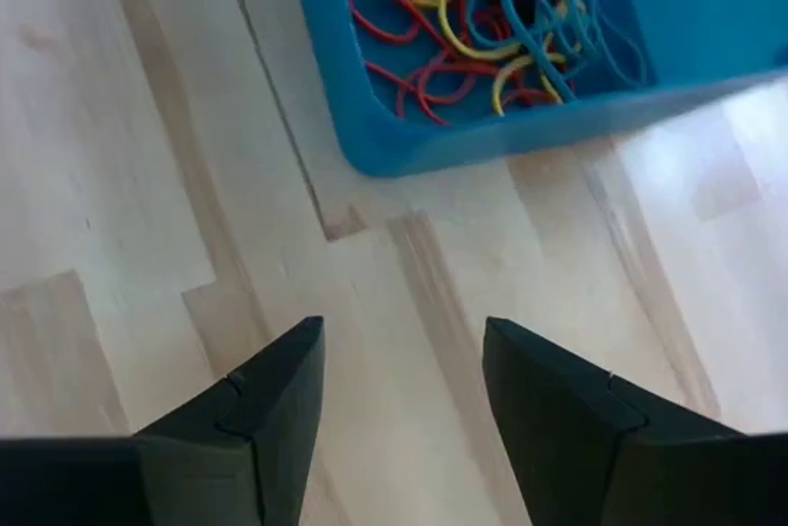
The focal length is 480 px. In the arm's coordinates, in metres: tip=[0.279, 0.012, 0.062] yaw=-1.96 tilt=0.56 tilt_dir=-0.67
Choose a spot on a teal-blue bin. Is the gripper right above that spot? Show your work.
Teal-blue bin: at (718, 44)
Going straight down, the gripper lands at: (362, 344)
Offset right in the image ≈ 0.165 m
Offset up in the image ≈ 0.138 m
Image right, in the arm's axes = (cos(yaw), sin(yaw)) = (cos(-1.96), sin(-1.96)) = (-0.379, -0.925)
Image up, in the arm's axes = (-sin(yaw), cos(yaw)) = (0.925, -0.379)
Move = offset right × image right + offset up × image up = 0.165 × (-0.379, -0.925) + 0.138 × (0.925, -0.379) = (0.065, -0.205) m
Goal = tip + move = (0.279, 0.012) + (0.065, -0.205) = (0.344, -0.193) m
Distance to move = √(0.065² + (-0.205)²) = 0.215 m
Lined up (within 0.02 m)? 0.215 ≥ 0.02, so no
